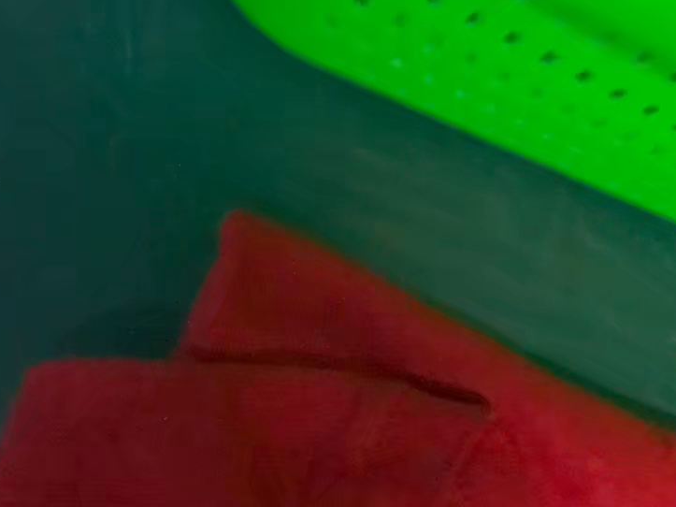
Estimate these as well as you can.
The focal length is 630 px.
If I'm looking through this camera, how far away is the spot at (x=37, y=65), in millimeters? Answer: Around 153 mm.
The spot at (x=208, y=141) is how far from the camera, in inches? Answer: Around 6.1 in.
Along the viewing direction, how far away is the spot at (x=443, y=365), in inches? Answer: Around 5.6 in.
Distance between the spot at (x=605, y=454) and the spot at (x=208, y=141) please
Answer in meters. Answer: Around 0.116 m.
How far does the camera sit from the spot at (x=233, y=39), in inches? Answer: Around 6.3 in.
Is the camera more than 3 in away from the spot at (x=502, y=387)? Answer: Yes.
